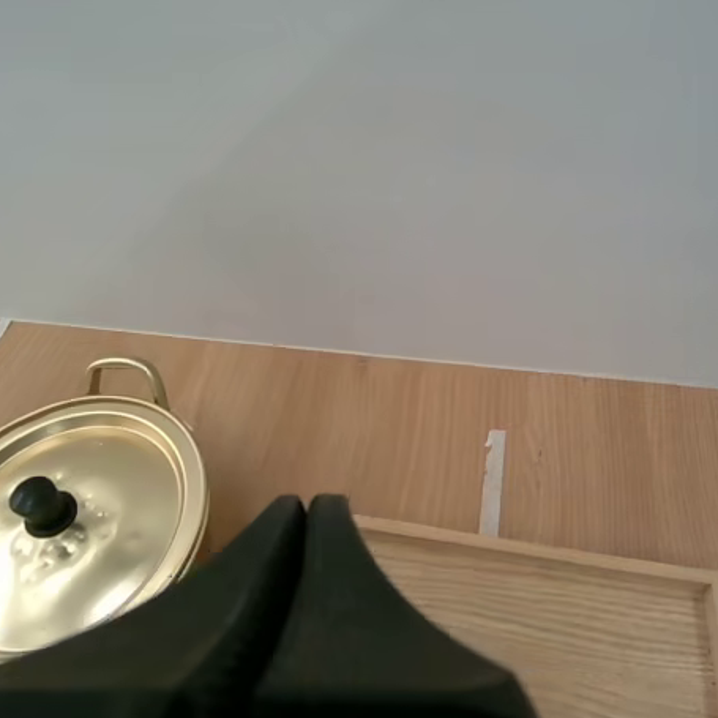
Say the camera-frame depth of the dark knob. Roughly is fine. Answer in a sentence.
That's 0.32 m.
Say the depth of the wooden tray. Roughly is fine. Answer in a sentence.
That's 0.33 m.
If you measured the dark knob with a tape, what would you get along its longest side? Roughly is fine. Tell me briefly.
0.03 m or so.
